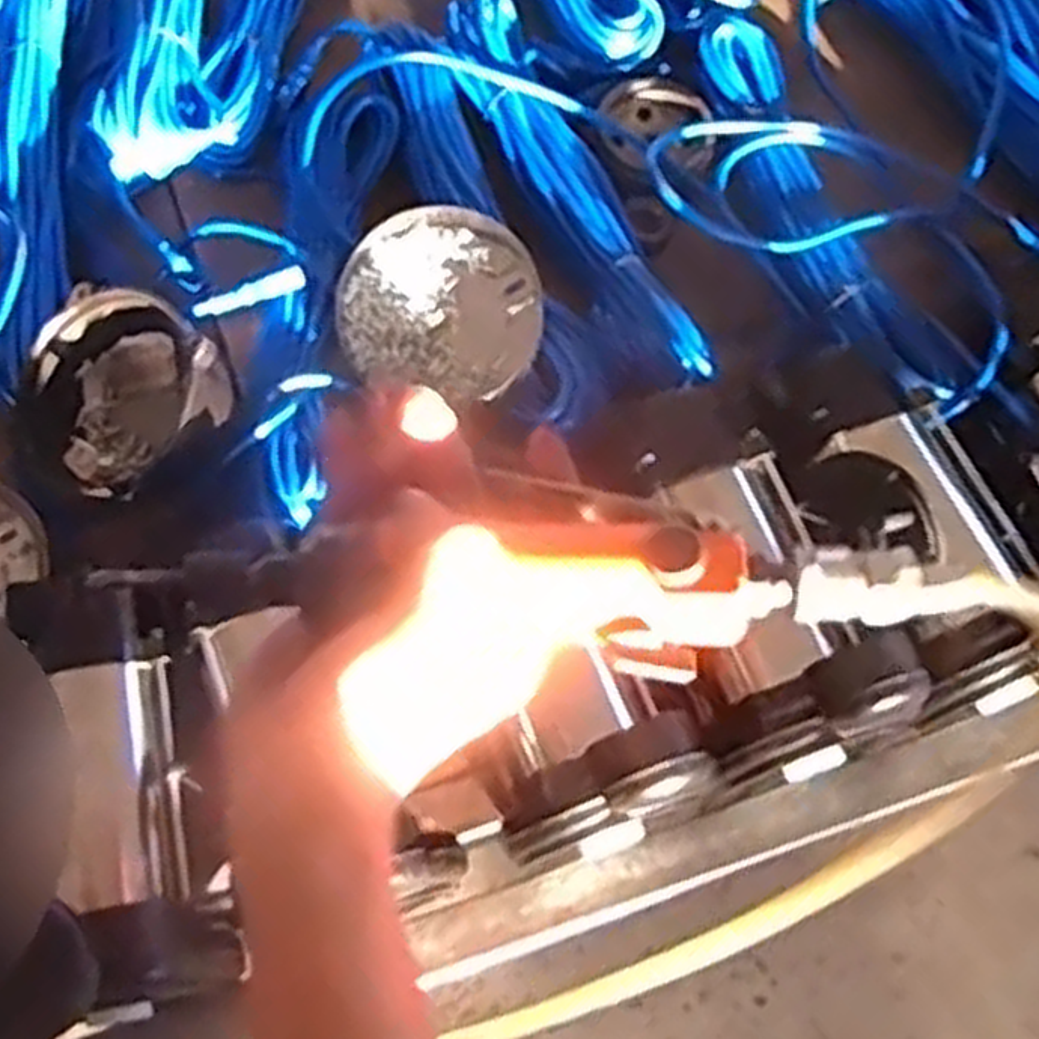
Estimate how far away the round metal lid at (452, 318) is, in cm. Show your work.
Opposite edges: (333, 305), (544, 305)
Physical size ≈ 14.1 cm
Size in pixels = 544 - 333 = 211 px
Focal length ≈ 1190 px
Distance = focal length · physical size / size in pixels = 1190 · 14.1 / 211 = 79.5 cm
